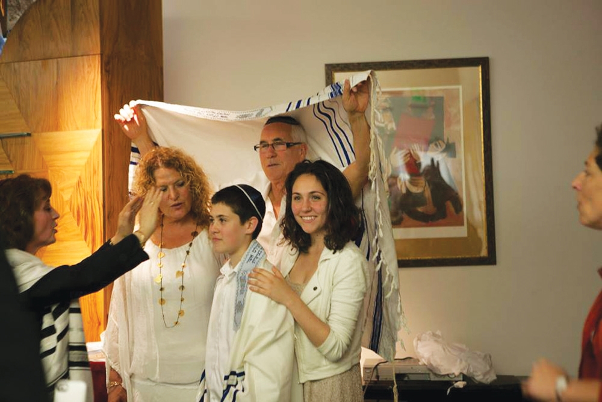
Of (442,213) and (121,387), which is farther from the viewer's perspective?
(442,213)

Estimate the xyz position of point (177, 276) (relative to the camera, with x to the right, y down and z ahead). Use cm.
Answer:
(-47, 29, 252)

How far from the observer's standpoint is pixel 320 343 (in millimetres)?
2184

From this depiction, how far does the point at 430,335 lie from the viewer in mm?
3928

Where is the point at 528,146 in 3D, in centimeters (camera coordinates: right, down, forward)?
(141, -34, 408)

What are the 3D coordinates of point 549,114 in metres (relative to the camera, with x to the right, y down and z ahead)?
(1.54, -0.54, 4.08)

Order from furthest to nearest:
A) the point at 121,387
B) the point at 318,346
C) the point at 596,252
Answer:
the point at 596,252 → the point at 121,387 → the point at 318,346

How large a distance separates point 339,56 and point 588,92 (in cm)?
156

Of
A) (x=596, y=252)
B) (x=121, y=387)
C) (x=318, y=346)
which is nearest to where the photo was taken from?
(x=318, y=346)

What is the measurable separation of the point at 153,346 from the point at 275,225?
676 millimetres

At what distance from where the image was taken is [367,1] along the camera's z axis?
162 inches

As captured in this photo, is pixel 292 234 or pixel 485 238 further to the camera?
pixel 485 238

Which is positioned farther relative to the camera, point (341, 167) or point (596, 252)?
point (596, 252)

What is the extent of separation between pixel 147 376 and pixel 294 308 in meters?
0.70

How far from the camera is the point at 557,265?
13.4ft

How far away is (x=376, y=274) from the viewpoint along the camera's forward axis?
2682 mm

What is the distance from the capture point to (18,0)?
13.4ft

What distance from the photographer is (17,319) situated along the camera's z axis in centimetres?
73

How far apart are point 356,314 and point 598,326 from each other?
868 millimetres

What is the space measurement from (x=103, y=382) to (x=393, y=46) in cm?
257

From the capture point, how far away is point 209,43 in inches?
165

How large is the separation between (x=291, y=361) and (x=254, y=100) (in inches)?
91.5

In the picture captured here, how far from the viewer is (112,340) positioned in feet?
8.57
